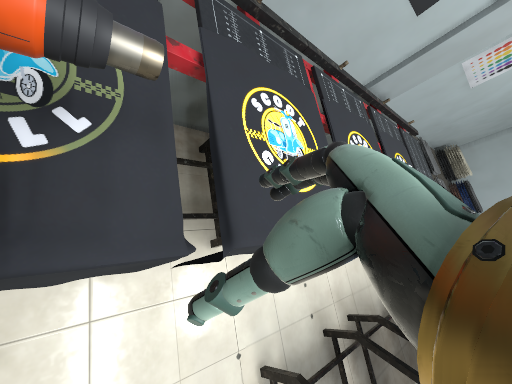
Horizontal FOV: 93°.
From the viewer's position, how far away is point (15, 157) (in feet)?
0.865

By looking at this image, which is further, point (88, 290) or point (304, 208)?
point (88, 290)

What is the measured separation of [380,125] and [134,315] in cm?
148.8

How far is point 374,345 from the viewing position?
1434 mm

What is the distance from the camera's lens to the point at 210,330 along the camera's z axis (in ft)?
3.804

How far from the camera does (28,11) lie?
157 millimetres

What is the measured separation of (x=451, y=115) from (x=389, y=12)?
145.9cm

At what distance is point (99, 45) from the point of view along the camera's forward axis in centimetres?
18.9

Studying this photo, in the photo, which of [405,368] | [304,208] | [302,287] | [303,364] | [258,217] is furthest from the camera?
[302,287]

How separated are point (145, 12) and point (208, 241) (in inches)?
41.03

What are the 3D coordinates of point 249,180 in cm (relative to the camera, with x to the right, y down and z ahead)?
(-1.3, -2.3, 49.7)

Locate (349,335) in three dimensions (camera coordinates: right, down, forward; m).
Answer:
(0.590, 0.905, 1.538)

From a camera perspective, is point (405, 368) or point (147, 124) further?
point (405, 368)

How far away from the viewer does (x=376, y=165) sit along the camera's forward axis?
3.24 inches

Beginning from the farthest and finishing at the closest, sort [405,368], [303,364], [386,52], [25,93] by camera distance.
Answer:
[303,364]
[405,368]
[386,52]
[25,93]

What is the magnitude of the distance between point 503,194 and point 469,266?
11.497 ft

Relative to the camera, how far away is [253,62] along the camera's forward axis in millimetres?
655

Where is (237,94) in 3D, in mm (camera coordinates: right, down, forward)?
(-43, -225, 563)

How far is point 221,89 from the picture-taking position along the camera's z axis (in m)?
0.530

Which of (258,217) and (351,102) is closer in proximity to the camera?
(258,217)

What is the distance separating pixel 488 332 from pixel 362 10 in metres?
1.201

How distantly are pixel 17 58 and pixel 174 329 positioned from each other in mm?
1075

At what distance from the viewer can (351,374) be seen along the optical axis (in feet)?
5.680
